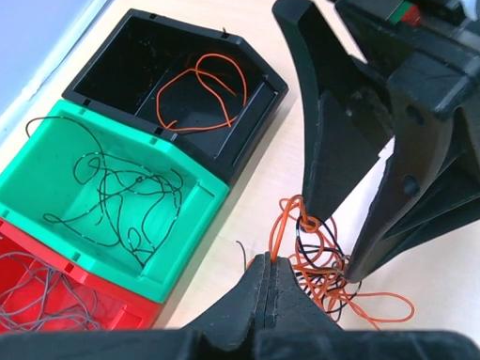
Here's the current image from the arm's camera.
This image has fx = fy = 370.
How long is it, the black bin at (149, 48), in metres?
Approximately 0.184 metres.
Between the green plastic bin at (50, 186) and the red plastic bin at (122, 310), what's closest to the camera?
The red plastic bin is in front.
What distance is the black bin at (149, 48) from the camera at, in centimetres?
It's roughly 41.0 centimetres from the lens.
